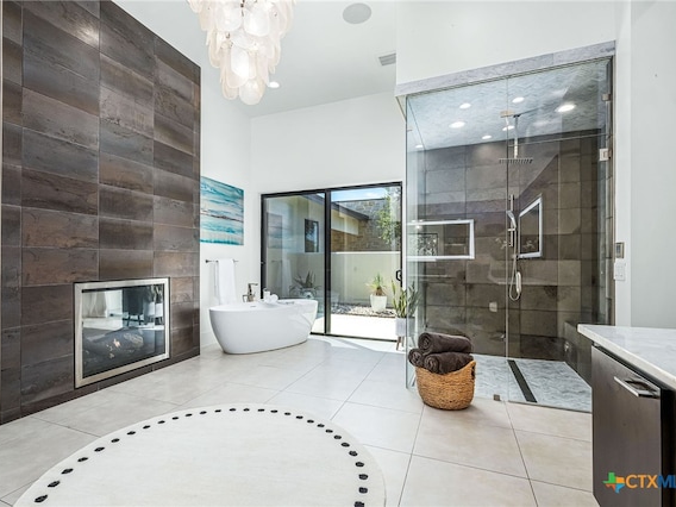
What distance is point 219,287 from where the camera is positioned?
432 centimetres

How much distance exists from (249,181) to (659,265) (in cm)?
461

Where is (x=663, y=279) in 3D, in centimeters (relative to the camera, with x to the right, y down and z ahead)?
(186, 15, 209)

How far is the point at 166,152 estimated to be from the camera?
11.5 feet

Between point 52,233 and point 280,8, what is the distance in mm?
2211

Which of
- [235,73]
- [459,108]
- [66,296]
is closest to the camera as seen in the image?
[235,73]

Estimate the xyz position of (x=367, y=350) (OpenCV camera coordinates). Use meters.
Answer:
(0.34, 1.14, 4.16)

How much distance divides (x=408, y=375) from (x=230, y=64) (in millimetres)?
2620

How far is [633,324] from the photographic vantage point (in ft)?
6.96

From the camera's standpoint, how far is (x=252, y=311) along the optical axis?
12.8ft

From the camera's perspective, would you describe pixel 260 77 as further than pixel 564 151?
No

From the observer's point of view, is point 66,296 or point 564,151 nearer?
point 66,296

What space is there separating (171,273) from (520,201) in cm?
363

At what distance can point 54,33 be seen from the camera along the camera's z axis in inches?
99.4

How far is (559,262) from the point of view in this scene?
3500mm

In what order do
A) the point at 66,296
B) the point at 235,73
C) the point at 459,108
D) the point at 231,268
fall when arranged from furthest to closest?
the point at 231,268 → the point at 459,108 → the point at 66,296 → the point at 235,73

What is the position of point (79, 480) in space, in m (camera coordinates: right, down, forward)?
(-0.76, 0.67, 1.01)

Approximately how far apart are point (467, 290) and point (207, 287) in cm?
304

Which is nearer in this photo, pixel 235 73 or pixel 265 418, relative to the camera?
pixel 265 418

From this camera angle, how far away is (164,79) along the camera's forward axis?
11.6ft

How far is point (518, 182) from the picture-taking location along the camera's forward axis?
3.57 metres

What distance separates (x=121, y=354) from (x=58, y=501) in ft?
8.26

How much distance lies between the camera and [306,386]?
295 cm
